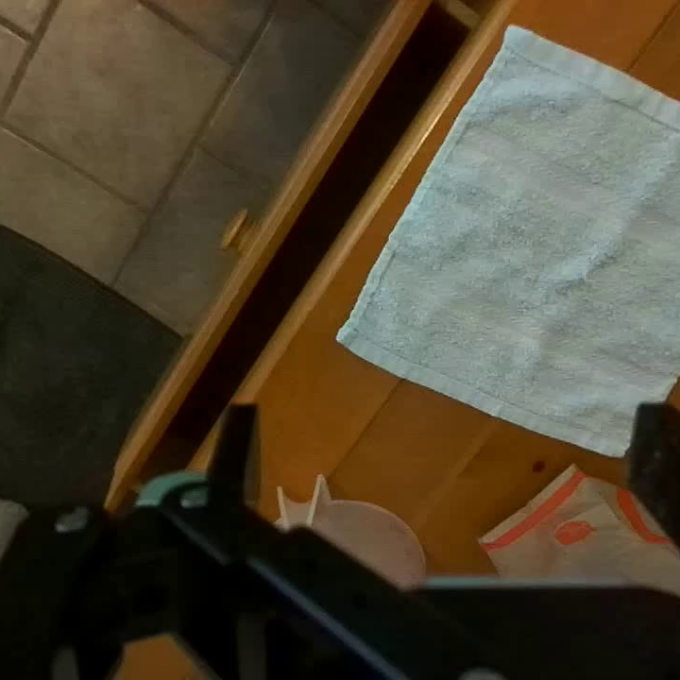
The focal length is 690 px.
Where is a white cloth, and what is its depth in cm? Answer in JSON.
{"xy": [592, 225], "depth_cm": 44.6}
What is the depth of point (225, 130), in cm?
125.8
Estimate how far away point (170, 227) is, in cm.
130.8
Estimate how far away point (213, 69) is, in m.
1.224
